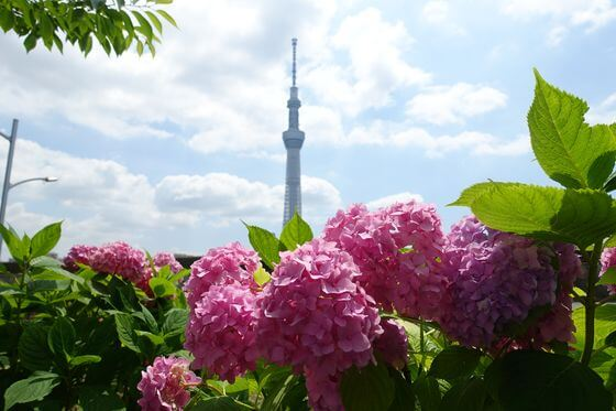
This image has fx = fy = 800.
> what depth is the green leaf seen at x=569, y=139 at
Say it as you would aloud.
Eight hundred eighty-three millimetres.
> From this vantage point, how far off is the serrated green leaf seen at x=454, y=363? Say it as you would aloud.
Nine hundred five millimetres.
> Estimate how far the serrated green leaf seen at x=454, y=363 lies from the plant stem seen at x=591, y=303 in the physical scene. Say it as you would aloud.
One hundred sixty-six millimetres.
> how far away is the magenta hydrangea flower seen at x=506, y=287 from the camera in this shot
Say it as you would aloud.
Eight hundred forty-four millimetres.
